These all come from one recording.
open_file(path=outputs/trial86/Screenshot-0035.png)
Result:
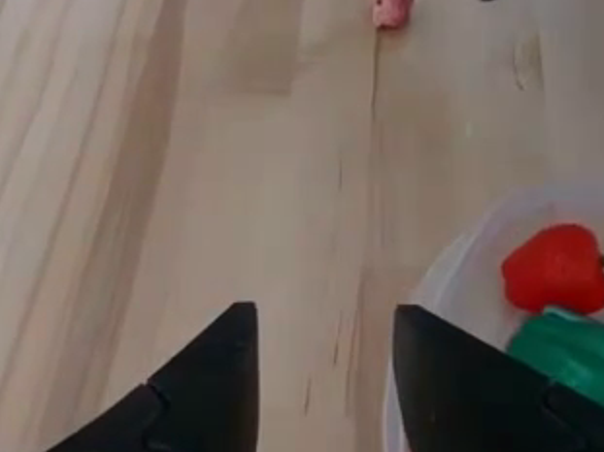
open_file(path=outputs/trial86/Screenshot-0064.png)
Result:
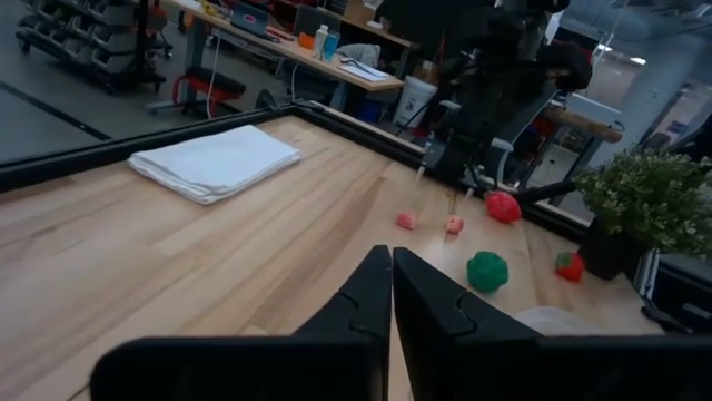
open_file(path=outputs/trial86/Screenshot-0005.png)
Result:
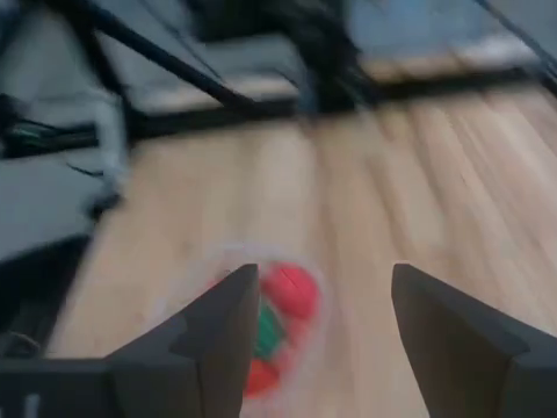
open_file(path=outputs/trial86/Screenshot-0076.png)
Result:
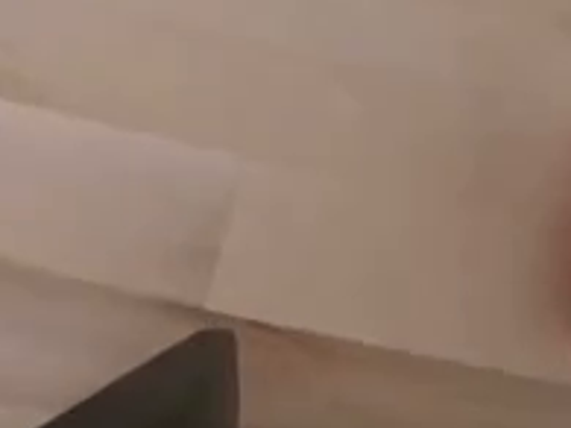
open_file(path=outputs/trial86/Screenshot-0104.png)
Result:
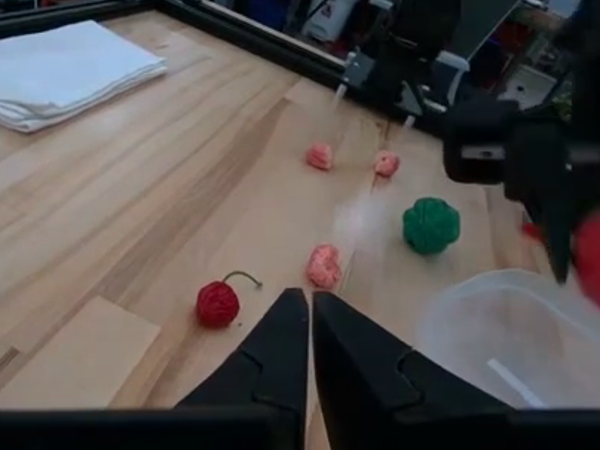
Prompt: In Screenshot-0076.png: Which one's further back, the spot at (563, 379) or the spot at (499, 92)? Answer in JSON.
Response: {"value": "spot at (563, 379)"}

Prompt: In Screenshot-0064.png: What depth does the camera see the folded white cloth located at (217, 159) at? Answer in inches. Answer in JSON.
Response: {"value_in": 19.0}

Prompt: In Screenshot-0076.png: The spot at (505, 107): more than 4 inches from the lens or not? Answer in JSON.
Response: {"value": true}

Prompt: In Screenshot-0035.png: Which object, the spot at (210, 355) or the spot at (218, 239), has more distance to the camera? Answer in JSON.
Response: {"value": "spot at (218, 239)"}

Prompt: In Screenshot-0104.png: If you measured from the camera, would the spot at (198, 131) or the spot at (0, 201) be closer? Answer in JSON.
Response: {"value": "spot at (0, 201)"}

